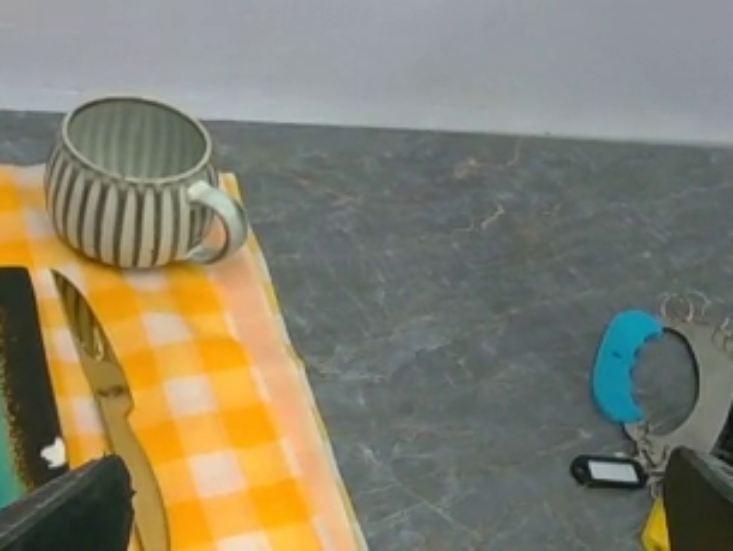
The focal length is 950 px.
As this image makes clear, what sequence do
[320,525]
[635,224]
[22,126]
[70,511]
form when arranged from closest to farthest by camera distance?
[70,511] < [320,525] < [22,126] < [635,224]

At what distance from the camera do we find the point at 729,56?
889 mm

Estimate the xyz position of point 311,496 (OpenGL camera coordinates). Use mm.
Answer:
(-29, -116, -487)

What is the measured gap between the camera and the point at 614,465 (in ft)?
1.822

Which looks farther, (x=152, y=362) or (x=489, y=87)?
(x=489, y=87)

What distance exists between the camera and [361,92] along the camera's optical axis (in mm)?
797

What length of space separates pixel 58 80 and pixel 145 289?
226 mm

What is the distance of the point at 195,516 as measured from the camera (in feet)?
1.523

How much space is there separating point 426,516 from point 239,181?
298 millimetres

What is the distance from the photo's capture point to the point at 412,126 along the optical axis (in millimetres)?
831

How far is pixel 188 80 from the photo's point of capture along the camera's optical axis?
745 mm

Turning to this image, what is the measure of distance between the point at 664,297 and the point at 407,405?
25.4cm

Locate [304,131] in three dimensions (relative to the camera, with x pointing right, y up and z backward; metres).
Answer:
(-0.049, 0.112, -0.758)

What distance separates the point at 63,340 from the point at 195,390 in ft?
0.263

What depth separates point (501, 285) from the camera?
0.669 m

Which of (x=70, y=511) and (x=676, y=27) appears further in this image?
(x=676, y=27)

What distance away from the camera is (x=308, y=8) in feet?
2.410

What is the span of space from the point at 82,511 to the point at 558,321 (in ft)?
1.820

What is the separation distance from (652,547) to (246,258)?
0.307 meters

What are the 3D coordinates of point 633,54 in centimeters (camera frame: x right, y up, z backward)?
(24.0, 19.8, -85.3)

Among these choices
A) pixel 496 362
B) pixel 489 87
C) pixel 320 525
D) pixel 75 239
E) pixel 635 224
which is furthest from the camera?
pixel 489 87

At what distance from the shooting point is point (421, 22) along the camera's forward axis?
0.770 metres
